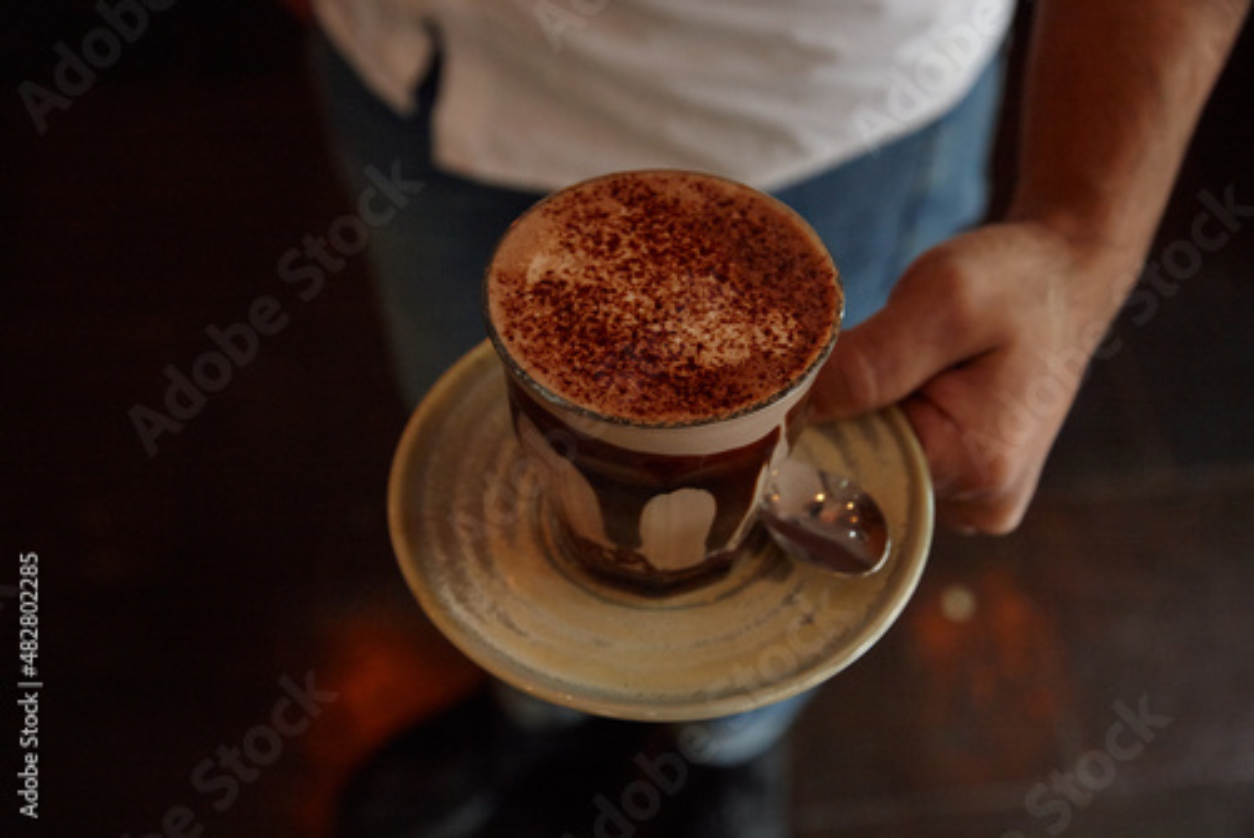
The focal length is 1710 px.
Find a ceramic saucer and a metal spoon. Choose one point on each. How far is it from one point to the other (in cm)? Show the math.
Ceramic saucer: pixel (610, 625), depth ≈ 45.1 cm
Metal spoon: pixel (826, 520), depth ≈ 45.6 cm
Offset in the image plane ≈ 6.4 cm
Depth offset = 45.6 - 45.1 = 0.5 cm
Total distance = √(offset in the image plane² + depth offset²) = √(6.4² + 0.5²) = 6.4 cm
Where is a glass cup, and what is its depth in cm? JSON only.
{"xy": [660, 362], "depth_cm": 40.6}
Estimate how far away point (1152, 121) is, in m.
0.508
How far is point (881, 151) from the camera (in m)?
0.531
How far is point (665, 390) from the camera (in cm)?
40.1
